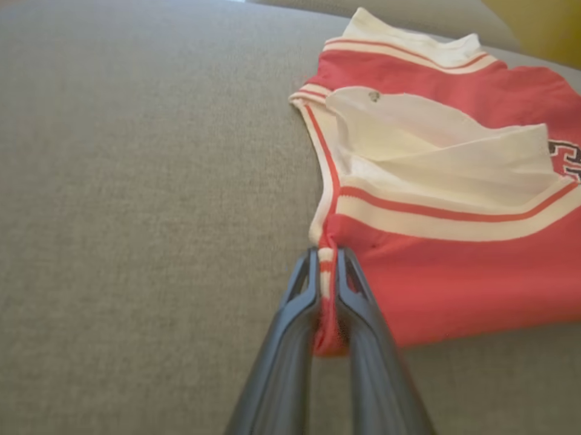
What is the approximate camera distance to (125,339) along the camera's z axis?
0.359ft

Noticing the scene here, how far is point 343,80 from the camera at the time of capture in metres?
0.207

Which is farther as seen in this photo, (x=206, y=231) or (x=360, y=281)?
(x=206, y=231)

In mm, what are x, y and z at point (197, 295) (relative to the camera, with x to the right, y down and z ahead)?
(-36, 31, 120)

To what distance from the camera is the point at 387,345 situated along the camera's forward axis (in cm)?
6.4

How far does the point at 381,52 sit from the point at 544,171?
147 millimetres

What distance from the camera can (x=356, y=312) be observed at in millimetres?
74

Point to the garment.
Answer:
(484, 266)

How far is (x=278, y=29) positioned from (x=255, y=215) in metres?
0.213

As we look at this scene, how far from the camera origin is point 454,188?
0.471 ft

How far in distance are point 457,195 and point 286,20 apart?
249mm

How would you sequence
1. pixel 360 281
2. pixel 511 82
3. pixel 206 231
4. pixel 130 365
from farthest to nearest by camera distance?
pixel 511 82, pixel 206 231, pixel 130 365, pixel 360 281

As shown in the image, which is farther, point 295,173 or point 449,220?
point 295,173

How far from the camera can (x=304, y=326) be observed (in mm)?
73

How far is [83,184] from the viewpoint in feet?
0.474

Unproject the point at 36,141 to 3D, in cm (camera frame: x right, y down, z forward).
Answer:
(-12.6, -3.8, 15.9)

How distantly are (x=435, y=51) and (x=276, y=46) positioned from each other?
0.449 ft

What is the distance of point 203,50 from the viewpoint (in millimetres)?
230
